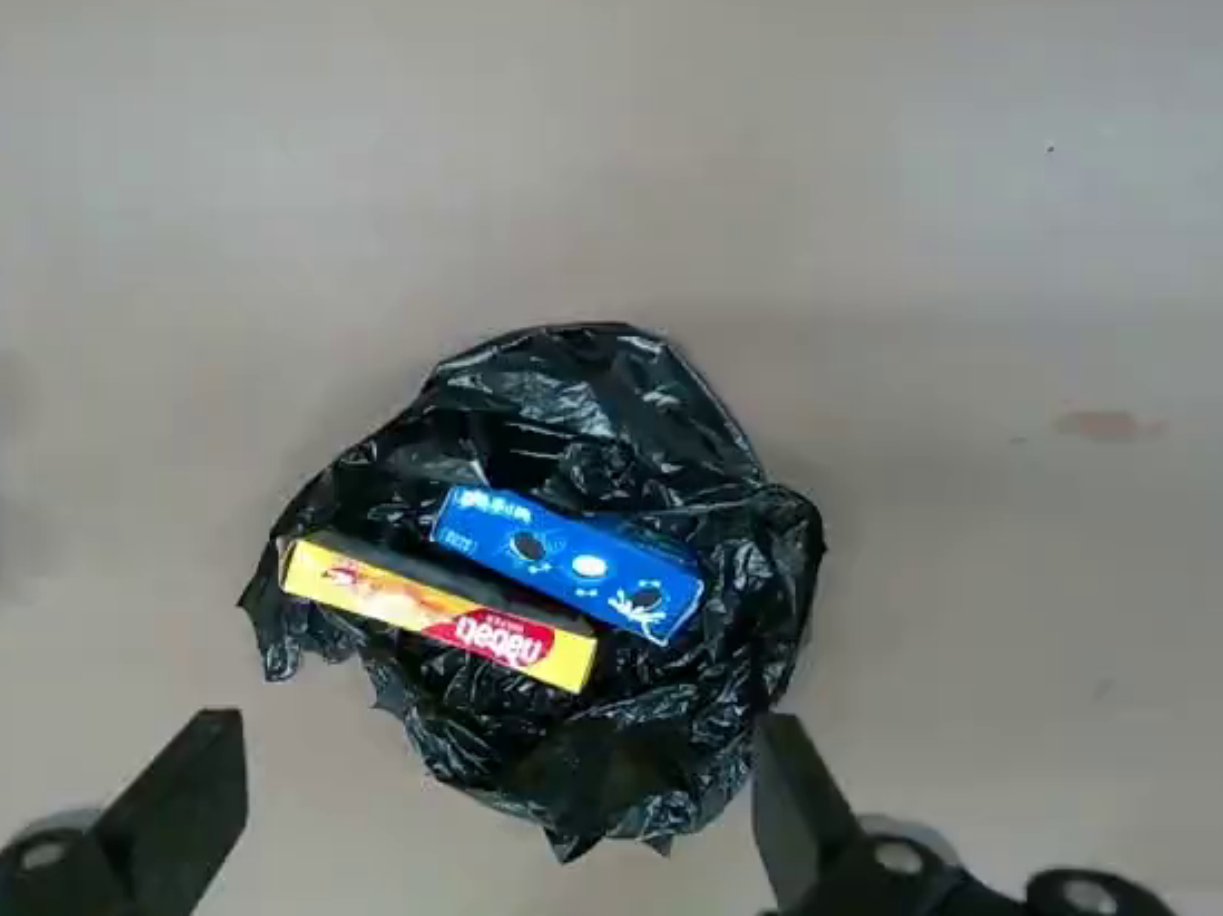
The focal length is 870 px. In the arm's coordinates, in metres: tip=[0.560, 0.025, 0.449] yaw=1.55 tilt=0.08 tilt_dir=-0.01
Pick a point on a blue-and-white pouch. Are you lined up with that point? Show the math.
Blue-and-white pouch: at (569, 564)
Spot straight below the gripper: (545, 406)
Offset right in the picture ≈ 0.014 m
Offset up in the picture ≈ -0.110 m
Picture right, in the arm's axes = (cos(yaw), sin(yaw)) = (cos(1.55), sin(1.55)) = (0.021, 1.000)
Picture up, in the arm's axes = (-sin(yaw), cos(yaw)) = (-1.000, 0.021)
Move = offset right * picture right + offset up * picture up = 0.014 * (0.021, 1.000) + (-0.110) * (-1.000, 0.021) = (0.110, 0.012) m
New position = tip + move = (0.560, 0.025) + (0.110, 0.012) = (0.670, 0.037) m
Distance to move = sqrt(0.110^2 + 0.012^2) = 0.111 m
Lined up (within 0.02 m)? 0.111 >= 0.02, so no
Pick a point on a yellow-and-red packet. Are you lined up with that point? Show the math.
Yellow-and-red packet: at (442, 611)
Spot straight below the gripper: (545, 406)
Offset right in the picture ≈ -0.065 m
Offset up in the picture ≈ -0.128 m
Picture right, in the arm's axes = (cos(yaw), sin(yaw)) = (cos(1.55), sin(1.55)) = (0.021, 1.000)
Picture up, in the arm's axes = (-sin(yaw), cos(yaw)) = (-1.000, 0.021)
Move = offset right * picture right + offset up * picture up = -0.065 * (0.021, 1.000) + (-0.128) * (-1.000, 0.021) = (0.127, -0.068) m
New position = tip + move = (0.560, 0.025) + (0.127, -0.068) = (0.687, -0.043) m
Distance to move = sqrt(0.127^2 + (-0.068)^2) = 0.144 m
Lined up (within 0.02 m)? 0.144 >= 0.02, so no
